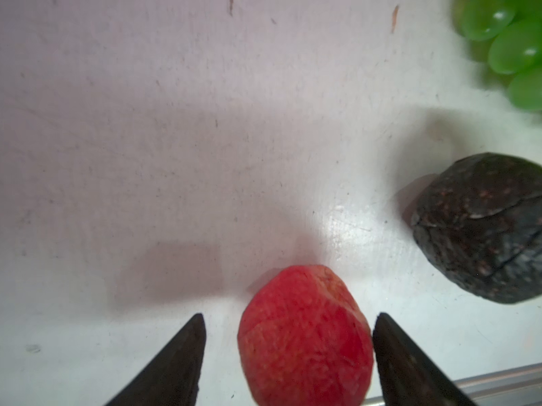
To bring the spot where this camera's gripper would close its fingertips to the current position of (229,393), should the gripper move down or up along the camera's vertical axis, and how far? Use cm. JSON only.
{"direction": "down", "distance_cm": 5.6}

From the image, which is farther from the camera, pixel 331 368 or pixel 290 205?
pixel 290 205

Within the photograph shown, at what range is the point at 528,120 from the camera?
108 mm

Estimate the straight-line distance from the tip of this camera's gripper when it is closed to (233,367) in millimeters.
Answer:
60

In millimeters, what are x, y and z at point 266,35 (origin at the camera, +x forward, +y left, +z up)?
(87, 2, 61)

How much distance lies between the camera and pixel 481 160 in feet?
0.273

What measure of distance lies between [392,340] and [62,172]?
134 millimetres

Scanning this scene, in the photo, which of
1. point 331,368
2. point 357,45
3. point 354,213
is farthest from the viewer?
point 354,213

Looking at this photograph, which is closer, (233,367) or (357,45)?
(357,45)

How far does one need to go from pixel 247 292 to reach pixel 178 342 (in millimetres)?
44

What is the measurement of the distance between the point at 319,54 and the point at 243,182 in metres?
0.059

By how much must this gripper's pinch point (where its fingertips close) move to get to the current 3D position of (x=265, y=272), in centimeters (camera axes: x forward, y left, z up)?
(2.3, 0.9, 1.6)

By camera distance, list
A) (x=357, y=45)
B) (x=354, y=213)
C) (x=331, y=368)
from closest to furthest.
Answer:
(x=331, y=368)
(x=357, y=45)
(x=354, y=213)

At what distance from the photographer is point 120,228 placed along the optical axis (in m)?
0.103

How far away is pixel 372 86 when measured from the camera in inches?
3.78

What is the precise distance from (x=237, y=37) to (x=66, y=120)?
2.75 inches

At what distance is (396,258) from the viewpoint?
4.94 inches

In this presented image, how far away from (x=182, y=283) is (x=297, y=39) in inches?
4.46

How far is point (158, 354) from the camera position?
7.7 cm

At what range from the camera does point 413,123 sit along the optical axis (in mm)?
102

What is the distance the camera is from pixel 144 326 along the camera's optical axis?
0.118 m

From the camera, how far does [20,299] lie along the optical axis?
10.7cm

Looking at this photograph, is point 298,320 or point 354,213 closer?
point 298,320

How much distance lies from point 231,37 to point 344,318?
10.4cm

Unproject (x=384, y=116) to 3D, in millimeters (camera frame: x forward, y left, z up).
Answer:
(100, -52, 37)

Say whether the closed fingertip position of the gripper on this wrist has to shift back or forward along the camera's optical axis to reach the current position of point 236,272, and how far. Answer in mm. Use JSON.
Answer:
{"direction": "forward", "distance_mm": 21}

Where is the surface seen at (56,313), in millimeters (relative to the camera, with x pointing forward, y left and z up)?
(111, 96, -47)
